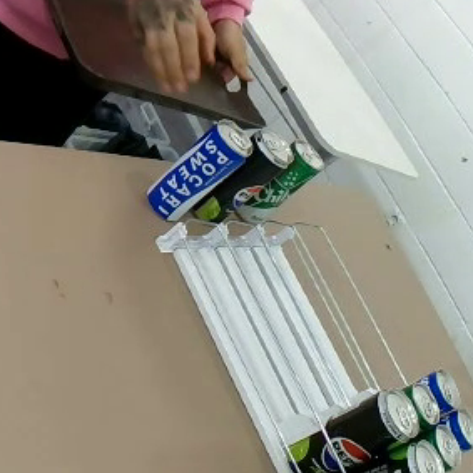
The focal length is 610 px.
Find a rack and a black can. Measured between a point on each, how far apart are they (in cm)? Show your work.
Rack: at (286, 365), depth ≈ 72.2 cm
Black can: at (381, 422), depth ≈ 55.6 cm
Gap across the image ≈ 9.3 cm
Depth gap = 72.2 - 55.6 = 16.6 cm
Straight-line distance = √(gap across the image² + depth gap²) = √(9.3² + 16.6²) = 19.0 cm
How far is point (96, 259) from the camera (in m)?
0.584
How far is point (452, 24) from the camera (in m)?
2.002
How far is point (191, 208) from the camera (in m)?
0.744
